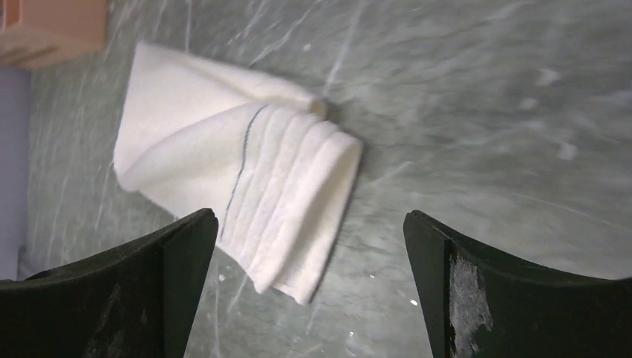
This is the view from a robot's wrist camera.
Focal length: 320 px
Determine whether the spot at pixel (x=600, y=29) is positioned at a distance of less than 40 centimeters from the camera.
Yes
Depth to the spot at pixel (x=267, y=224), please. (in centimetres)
It's 26.3 centimeters away.
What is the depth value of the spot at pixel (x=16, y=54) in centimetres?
52.2 centimeters or so.
